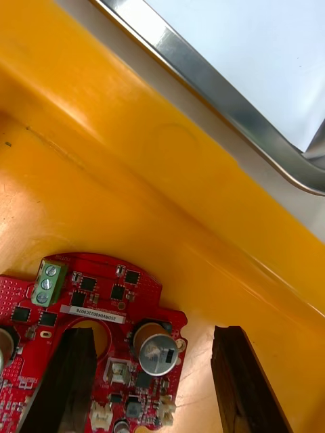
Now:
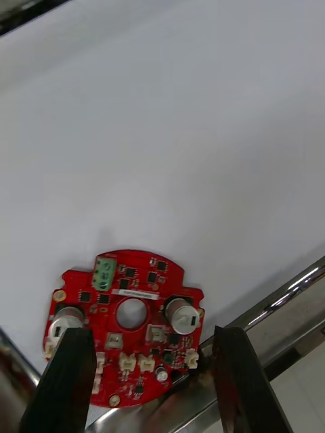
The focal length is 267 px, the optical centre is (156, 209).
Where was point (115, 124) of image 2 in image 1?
out of view
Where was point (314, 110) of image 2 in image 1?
out of view
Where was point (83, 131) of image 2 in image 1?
out of view
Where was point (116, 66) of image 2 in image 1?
out of view
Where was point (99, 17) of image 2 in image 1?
out of view
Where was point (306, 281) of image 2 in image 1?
out of view
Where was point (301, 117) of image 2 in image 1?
out of view
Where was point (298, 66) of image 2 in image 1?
out of view
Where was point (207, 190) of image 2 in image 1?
out of view
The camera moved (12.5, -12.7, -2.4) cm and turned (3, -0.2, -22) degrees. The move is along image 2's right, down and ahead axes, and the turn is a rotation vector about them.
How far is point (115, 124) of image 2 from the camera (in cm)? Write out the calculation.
Match in image 1: out of view, so can't triangulate
Depth by eye ≈ 15.1 cm
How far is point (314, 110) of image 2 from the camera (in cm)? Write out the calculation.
Match in image 1: out of view, so can't triangulate
Depth by eye ≈ 17.5 cm
